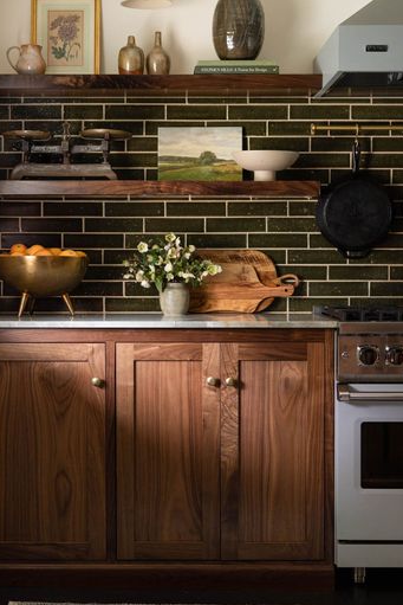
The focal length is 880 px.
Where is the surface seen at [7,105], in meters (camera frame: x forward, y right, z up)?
(3.61, -0.81, 0.82)

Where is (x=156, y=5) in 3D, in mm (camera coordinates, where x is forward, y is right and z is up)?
(3544, -183, 1214)

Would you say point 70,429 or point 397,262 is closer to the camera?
point 70,429

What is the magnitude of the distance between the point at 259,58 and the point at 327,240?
32.0 inches

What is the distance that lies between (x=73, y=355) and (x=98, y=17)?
4.76ft

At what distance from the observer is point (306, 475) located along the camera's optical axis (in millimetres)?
3152

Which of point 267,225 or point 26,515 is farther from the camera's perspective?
point 267,225

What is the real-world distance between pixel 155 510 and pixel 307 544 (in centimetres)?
55

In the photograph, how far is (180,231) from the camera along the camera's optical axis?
3.67 metres

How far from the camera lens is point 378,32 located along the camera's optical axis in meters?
3.16

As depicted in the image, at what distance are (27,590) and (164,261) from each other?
4.26 feet

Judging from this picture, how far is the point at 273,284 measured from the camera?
3.66 meters

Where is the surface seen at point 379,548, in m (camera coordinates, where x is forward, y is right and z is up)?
(3.14, 0.63, -0.86)

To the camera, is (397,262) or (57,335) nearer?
(57,335)

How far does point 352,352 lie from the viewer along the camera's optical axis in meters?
3.11

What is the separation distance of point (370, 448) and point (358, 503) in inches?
7.8

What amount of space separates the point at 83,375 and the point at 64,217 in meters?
0.83

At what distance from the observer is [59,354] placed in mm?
3108

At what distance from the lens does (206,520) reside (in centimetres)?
314

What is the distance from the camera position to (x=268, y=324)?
3.10 metres

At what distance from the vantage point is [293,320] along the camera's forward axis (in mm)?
3247
